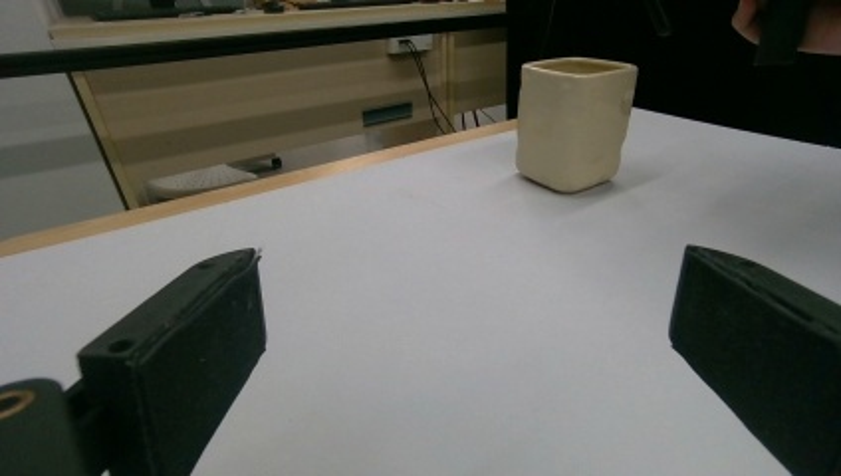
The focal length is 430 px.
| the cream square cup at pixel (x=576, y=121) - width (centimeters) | 9.9 |
